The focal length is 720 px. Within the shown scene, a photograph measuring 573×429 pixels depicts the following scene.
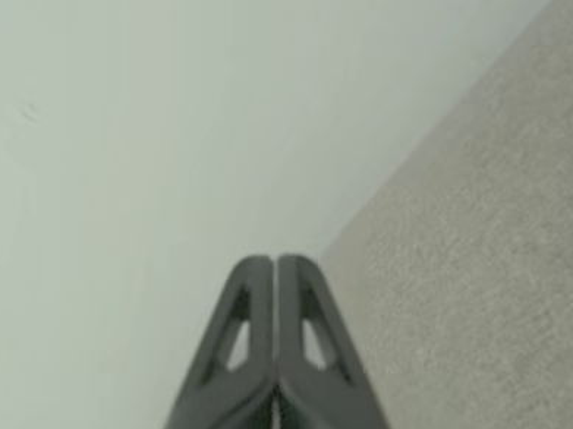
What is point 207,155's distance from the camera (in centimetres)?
70.1

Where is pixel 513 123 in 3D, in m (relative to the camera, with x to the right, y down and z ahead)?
(0.113, -0.045, 0.363)

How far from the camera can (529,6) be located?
0.595 meters

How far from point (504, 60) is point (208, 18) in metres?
0.291

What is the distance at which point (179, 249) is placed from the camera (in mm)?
771

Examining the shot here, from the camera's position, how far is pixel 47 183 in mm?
733

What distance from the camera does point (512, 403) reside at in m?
0.260

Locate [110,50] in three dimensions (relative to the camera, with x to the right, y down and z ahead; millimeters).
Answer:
(-157, -147, 642)

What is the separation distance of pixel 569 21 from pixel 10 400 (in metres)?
0.851

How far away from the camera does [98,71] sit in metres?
0.655

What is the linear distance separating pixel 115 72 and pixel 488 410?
49.3cm

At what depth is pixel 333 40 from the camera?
0.624 m

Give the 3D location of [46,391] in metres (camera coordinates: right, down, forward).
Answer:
(-0.317, 0.234, 0.932)

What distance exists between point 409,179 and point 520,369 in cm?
20.2

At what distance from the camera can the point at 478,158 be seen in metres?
0.378

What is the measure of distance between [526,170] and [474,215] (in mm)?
35

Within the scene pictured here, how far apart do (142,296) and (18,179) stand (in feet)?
0.630

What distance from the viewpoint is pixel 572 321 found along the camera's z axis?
254mm
